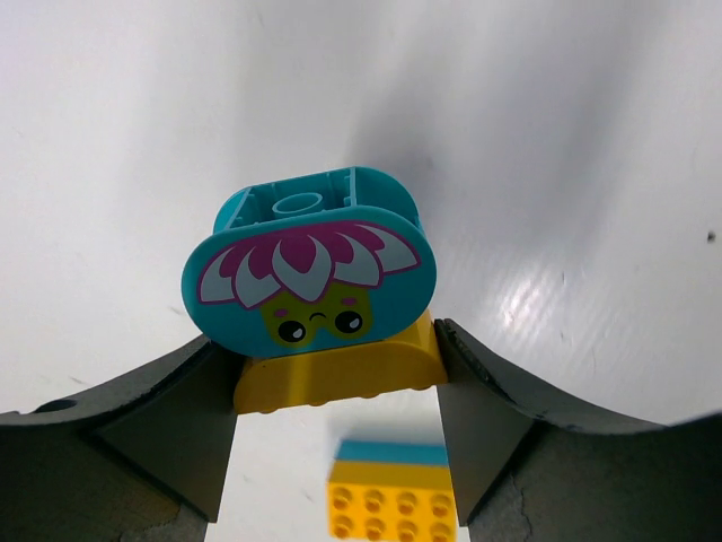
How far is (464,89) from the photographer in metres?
0.207

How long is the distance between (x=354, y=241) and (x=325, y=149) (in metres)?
0.136

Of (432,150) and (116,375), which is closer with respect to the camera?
(432,150)

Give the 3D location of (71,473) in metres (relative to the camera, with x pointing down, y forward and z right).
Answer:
(0.027, 0.060, -0.039)

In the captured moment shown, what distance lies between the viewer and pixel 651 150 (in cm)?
20.0

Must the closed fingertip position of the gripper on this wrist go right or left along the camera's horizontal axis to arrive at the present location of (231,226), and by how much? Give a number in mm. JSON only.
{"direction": "left", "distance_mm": 25}

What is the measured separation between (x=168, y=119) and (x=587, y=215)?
0.715 feet

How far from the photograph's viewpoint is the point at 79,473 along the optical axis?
61mm

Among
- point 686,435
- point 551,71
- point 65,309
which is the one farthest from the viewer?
point 65,309

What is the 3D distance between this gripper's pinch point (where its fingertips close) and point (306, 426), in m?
0.129

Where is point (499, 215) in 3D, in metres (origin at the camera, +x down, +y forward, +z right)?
(-0.029, 0.216, 0.069)

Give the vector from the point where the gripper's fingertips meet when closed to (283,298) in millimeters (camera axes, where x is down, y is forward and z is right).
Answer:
(-12, -43, -12)

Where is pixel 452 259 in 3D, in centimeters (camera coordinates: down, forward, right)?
(-0.7, 22.4, 4.7)

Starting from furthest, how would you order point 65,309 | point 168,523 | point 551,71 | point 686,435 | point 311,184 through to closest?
point 65,309
point 551,71
point 311,184
point 168,523
point 686,435

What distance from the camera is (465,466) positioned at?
105 mm

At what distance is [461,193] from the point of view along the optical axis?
0.217 meters

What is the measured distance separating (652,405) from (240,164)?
246 millimetres

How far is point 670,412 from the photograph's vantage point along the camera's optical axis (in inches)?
8.73

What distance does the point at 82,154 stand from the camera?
0.243m

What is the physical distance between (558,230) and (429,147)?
7.5 centimetres

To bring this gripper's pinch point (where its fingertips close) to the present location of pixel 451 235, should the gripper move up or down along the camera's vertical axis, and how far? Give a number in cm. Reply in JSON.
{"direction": "up", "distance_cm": 3.7}

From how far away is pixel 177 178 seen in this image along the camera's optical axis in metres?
0.238

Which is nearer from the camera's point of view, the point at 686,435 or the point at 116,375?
the point at 686,435

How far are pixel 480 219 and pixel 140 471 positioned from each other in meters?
0.182

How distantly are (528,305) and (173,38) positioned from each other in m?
0.226

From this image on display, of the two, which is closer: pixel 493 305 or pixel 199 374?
pixel 199 374

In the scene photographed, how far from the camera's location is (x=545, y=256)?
217 millimetres
